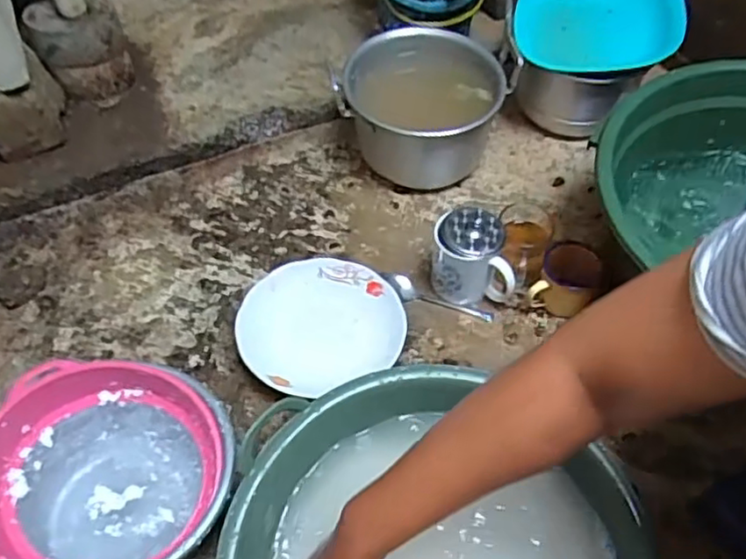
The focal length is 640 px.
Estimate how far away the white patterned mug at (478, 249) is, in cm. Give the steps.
Opposite edges: (473, 204), (473, 308)
Real span ≈ 13.0 cm
Apparent span = 308 - 204 = 104 px
Distance from the camera = focal length · real span / apparent span = 640 · 13.0 / 104 = 80.0 cm
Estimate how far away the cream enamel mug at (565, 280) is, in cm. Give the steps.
Opposite edges: (585, 244), (551, 317)
Real span ≈ 10.1 cm
Apparent span = √((585 - 551)² + (317 - 244)²) = 81 px
Distance from the camera = focal length · real span / apparent span = 640 · 10.1 / 81 = 79.8 cm
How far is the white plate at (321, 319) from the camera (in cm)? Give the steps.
Opposite edges: (233, 328), (408, 328)
Real span ≈ 21.2 cm
Apparent span = 408 - 233 = 175 px
Distance from the camera = focal length · real span / apparent span = 640 · 21.2 / 175 = 77.5 cm
